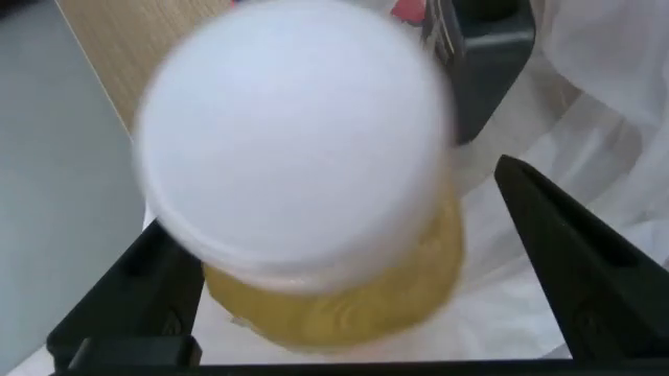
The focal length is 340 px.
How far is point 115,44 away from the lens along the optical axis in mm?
234

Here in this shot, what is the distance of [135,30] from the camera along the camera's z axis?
23.7 cm

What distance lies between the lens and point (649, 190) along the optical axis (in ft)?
0.572

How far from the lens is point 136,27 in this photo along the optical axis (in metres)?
0.238

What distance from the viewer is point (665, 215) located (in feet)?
0.559

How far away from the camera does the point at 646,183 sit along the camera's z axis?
0.176 metres

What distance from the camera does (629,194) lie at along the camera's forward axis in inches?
6.99

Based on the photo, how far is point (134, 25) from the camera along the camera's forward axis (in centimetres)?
23.9

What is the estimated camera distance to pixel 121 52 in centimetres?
23.1
